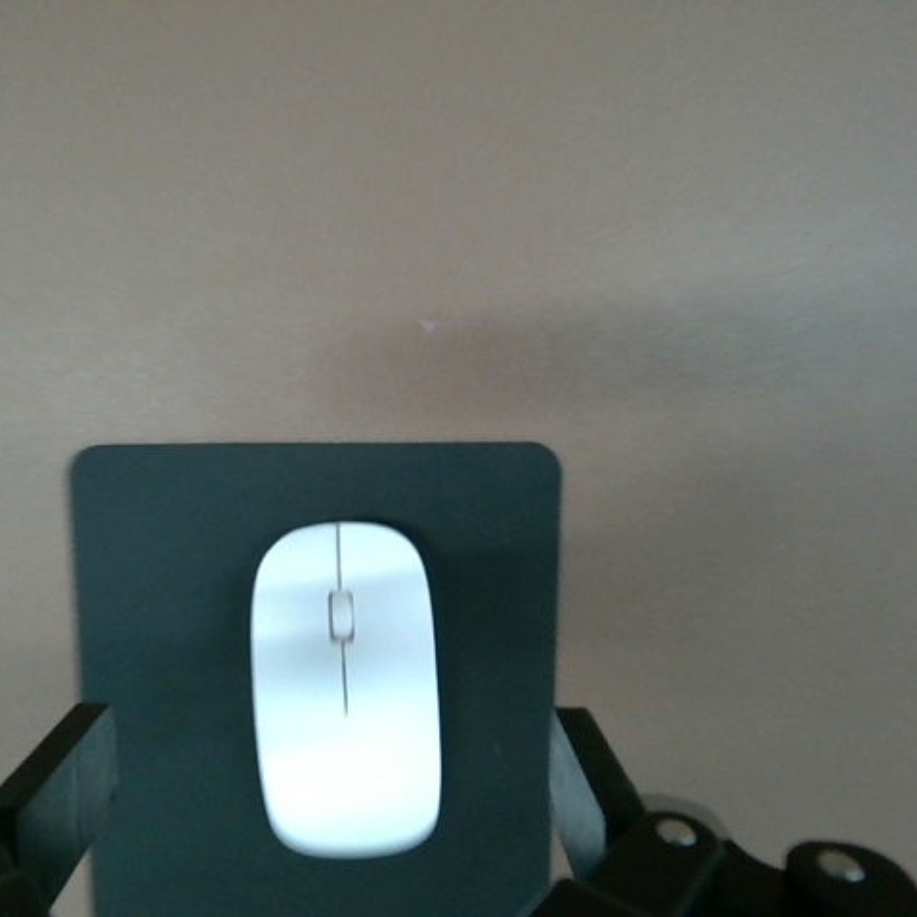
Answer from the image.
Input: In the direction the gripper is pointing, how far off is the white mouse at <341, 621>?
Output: The forward distance from the fingertips along the gripper's pointing direction to the white mouse at <341, 621> is 6.5 cm.
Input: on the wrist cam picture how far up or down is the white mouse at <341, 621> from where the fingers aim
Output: In the gripper frame, the vertical correction needed to align with the white mouse at <341, 621> is 0.9 cm up.
